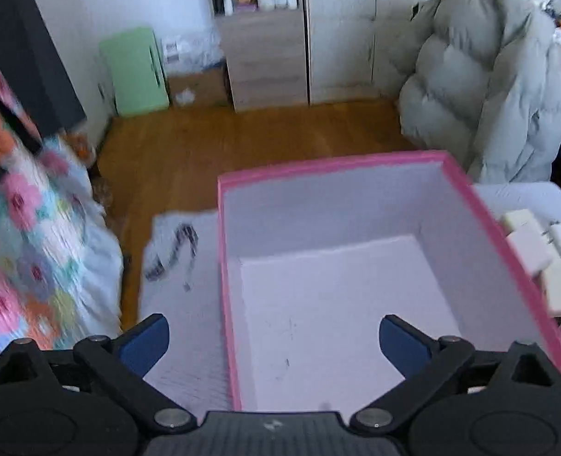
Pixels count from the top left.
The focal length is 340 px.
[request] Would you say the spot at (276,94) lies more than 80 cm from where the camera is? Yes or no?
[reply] Yes.
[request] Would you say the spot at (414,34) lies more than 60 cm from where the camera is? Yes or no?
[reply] Yes.
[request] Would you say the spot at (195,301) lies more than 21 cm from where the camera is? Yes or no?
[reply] Yes.
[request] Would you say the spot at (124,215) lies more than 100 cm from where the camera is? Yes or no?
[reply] Yes.
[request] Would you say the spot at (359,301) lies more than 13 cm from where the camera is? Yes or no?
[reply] Yes.
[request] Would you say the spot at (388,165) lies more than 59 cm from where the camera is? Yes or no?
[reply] No.
